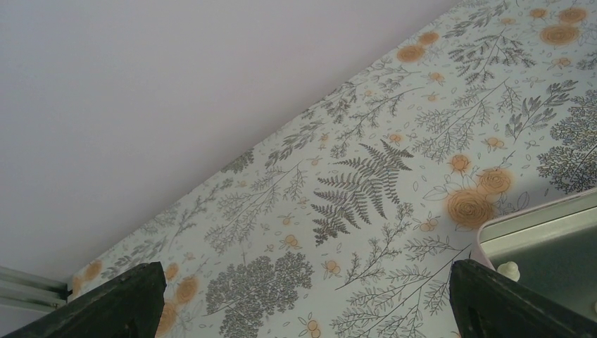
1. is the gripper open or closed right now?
open
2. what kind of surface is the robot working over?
white cloth with fern and flower print
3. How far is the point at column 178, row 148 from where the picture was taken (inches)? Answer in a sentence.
The distance from the camera to the point at column 178, row 148 is 16.9 inches.
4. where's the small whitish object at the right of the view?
in the light-rimmed container
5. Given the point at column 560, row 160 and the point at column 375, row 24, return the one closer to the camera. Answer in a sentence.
Out of the point at column 560, row 160 and the point at column 375, row 24, closest to the camera is the point at column 560, row 160.
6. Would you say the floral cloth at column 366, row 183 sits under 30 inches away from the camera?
yes
